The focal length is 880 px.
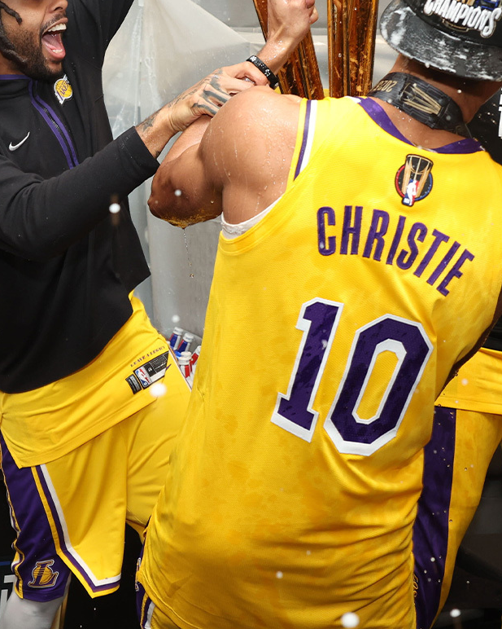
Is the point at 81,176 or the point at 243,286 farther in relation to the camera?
the point at 81,176

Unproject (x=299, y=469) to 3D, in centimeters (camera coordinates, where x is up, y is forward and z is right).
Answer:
(-26, 153, 8)

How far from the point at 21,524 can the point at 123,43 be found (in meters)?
1.68

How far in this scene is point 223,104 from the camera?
166 cm

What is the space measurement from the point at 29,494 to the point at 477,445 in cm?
113

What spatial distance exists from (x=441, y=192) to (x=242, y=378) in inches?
17.8

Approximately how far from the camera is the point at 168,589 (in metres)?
1.70

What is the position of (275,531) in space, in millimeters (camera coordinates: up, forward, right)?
(-373, 1561, 43)

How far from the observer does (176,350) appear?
3.12 meters

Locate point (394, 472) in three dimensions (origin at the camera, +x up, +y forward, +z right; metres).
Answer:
(-0.28, 1.61, 0.26)

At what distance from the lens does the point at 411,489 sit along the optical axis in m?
1.66

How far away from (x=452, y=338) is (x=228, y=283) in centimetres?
40

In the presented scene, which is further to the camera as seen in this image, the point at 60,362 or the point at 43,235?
the point at 60,362

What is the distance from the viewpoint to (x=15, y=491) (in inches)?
88.6

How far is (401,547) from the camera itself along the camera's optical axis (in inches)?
66.1

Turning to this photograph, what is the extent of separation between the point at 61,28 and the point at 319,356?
121cm

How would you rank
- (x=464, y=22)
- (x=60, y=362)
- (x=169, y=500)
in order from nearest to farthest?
(x=464, y=22)
(x=169, y=500)
(x=60, y=362)

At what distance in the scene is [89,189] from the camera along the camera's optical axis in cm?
177

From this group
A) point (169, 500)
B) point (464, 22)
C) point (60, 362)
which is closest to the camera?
point (464, 22)

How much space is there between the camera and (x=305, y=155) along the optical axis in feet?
4.46

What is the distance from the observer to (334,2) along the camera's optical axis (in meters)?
2.01

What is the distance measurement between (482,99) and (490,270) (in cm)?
30
